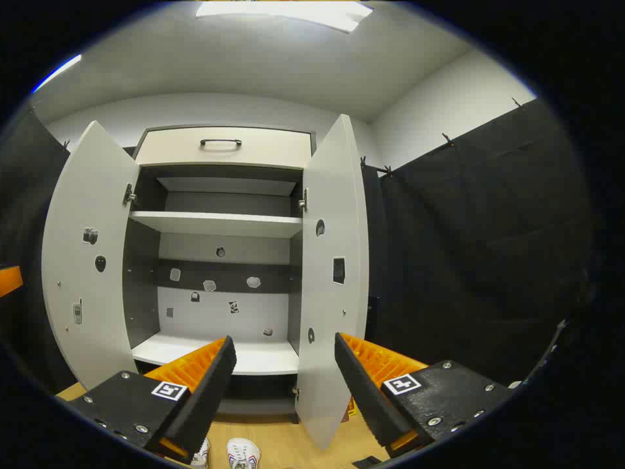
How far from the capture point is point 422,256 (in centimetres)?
102.1

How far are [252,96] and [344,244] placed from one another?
104.98 inches

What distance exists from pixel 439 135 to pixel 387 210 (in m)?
1.132

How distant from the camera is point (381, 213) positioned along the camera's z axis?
119.0 centimetres

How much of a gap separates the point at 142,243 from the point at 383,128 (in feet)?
9.080

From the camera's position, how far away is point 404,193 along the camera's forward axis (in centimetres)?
122.5

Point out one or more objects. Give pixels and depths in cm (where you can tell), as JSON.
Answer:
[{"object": "wooden floor", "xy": [278, 446]}, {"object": "lone shoe cabinet", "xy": [222, 260], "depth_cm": 66.6}]

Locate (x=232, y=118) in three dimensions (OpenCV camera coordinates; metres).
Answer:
(-0.805, -1.448, 1.818)

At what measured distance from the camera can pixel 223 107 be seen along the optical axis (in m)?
1.781

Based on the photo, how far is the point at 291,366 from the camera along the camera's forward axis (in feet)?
1.532

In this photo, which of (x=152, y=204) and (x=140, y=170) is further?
(x=152, y=204)

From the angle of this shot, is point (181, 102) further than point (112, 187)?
Yes

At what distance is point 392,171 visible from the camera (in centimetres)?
136.3

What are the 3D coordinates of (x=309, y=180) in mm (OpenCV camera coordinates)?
(-4, -148, 493)

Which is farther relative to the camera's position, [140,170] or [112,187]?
[140,170]

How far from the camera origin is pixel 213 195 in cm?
71.0

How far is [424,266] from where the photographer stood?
99.0 cm

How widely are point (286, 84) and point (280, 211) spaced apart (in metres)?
2.191
